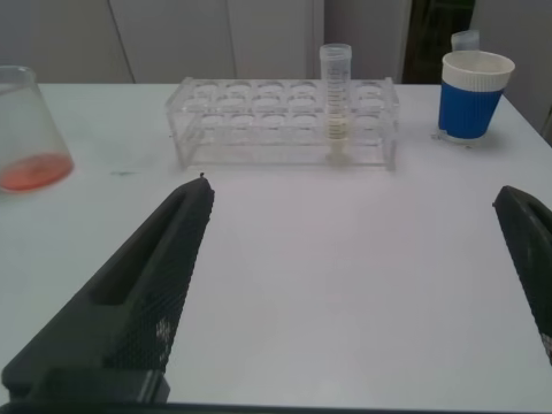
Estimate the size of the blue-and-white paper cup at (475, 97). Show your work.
Actual size ≈ 10.4 cm
Edge pixels: (473, 140), (479, 50)
Apparent size = √((479 - 473)² + (140 - 50)²) = 90 px
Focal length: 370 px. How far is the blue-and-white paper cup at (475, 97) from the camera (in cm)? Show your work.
Distance from the camera = focal length × actual size / apparent size = 370 × 10.4 / 90 = 42.8 cm
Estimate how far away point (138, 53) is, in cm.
134.5
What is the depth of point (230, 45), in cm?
130.9
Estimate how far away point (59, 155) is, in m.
0.40
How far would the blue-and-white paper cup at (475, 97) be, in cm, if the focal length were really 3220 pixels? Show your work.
Distance from the camera = focal length × actual size / apparent size = 3220 × 10.4 / 90 = 372.1 cm
